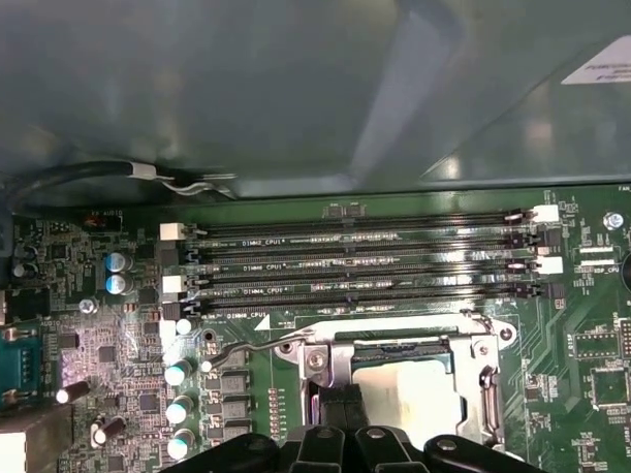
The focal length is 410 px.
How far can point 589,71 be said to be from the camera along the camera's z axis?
0.239ft

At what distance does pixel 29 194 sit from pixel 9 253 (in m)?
0.035

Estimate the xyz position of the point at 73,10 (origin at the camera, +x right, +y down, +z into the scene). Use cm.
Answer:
(-3.3, -3.0, 5.5)

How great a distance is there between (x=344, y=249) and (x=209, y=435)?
0.095m

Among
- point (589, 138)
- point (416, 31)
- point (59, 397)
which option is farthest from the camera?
point (59, 397)

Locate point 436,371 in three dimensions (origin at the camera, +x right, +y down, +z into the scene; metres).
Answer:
(0.049, 0.055, 0.165)

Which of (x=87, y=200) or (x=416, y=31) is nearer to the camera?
(x=416, y=31)

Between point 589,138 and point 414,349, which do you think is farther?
point 414,349

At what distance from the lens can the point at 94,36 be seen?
2.41 inches

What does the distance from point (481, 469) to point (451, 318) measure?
0.275ft

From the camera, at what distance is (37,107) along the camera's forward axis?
0.084 meters

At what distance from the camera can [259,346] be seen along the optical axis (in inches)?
6.69

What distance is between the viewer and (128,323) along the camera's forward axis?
0.561ft

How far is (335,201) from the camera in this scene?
175mm

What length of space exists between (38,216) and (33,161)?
0.029 metres

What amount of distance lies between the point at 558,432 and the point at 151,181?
19.3 centimetres

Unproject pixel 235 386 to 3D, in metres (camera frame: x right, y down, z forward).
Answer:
(-0.032, 0.061, 0.164)

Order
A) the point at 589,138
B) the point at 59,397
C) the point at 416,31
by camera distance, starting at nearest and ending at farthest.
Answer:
the point at 416,31, the point at 589,138, the point at 59,397

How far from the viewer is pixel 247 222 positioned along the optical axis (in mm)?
174

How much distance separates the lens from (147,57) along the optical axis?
2.65 inches

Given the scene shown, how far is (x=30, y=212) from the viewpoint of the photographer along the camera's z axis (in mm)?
132

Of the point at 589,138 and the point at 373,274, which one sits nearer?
the point at 589,138

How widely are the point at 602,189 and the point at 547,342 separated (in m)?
0.072
